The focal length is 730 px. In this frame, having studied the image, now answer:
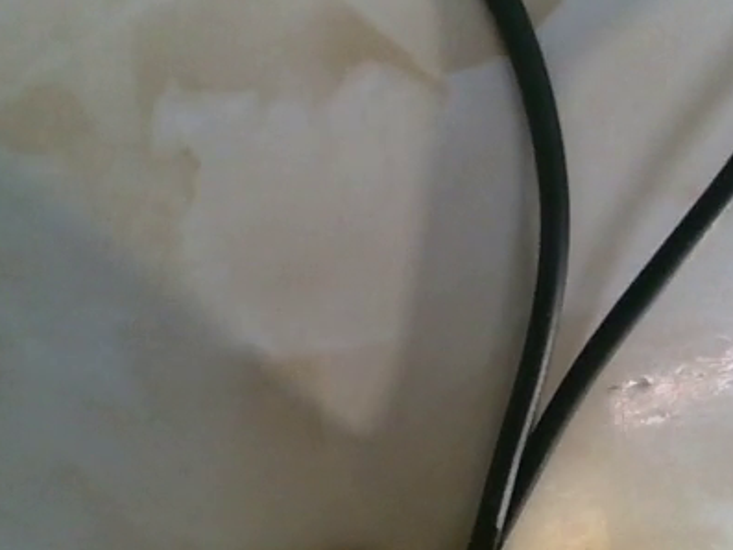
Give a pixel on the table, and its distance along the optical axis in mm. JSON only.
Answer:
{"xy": [126, 342], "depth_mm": 84}

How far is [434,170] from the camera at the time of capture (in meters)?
0.079

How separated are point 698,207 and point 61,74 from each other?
0.069 meters

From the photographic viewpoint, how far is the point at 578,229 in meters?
0.080

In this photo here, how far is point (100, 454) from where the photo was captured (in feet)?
0.289

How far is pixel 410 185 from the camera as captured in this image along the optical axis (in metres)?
0.079

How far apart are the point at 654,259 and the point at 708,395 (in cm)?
1.9

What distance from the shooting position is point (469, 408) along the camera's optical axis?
86 mm

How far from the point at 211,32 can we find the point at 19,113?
0.85 inches

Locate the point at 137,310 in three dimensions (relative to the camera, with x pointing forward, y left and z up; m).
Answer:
(0.084, 0.026, -0.004)

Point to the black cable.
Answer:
[552,248]

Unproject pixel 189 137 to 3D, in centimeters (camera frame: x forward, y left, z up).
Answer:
(7.9, 1.8, 1.4)

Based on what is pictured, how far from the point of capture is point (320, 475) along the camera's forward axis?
0.088 metres

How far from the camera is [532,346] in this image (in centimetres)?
8.2

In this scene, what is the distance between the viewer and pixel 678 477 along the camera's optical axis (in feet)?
0.287
